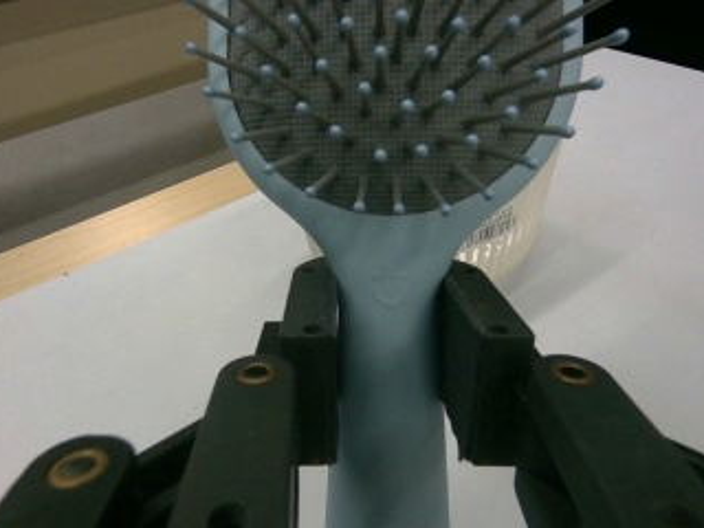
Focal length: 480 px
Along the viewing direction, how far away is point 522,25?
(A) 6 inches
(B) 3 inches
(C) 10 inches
B
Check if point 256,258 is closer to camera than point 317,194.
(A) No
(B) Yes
A
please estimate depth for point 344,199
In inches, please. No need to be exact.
3 inches.
